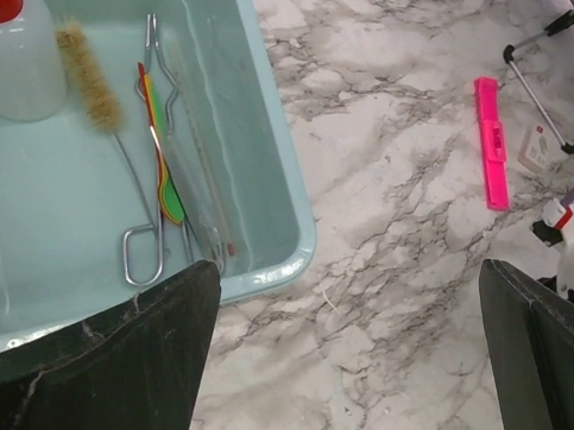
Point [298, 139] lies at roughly 19.6 inches from the camera.
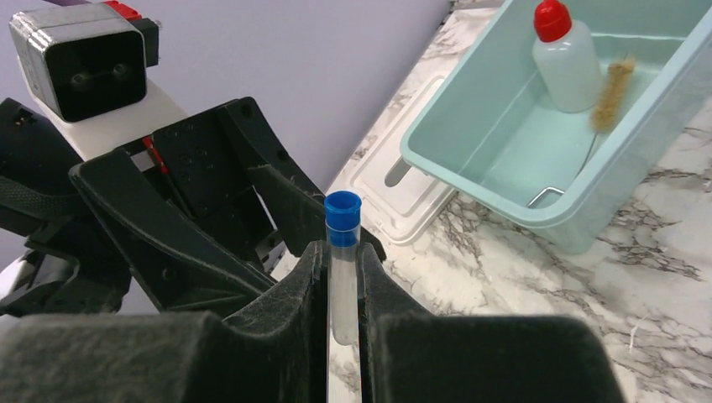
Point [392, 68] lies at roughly 30.6 inches from the camera.
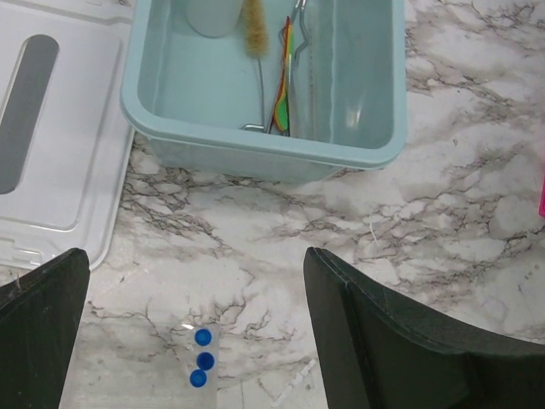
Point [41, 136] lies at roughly 15.1 inches from the camera.
